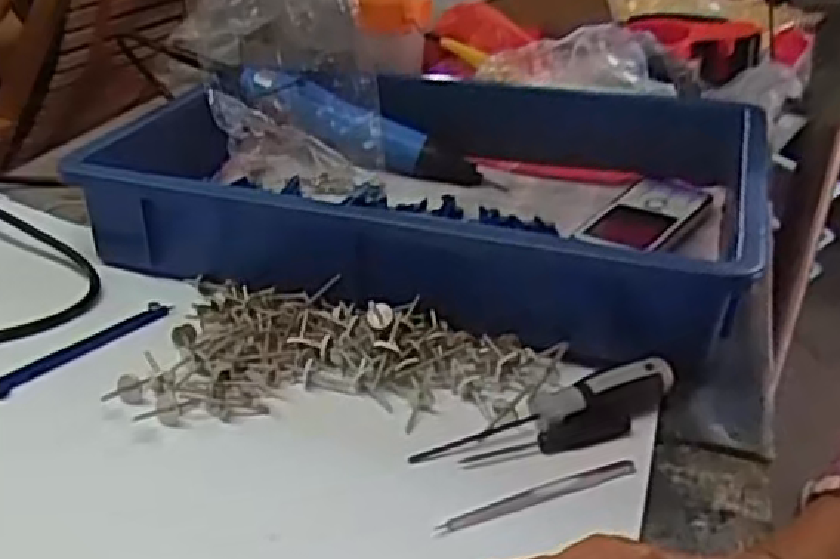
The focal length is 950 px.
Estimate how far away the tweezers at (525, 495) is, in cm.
44.0
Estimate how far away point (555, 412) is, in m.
0.47
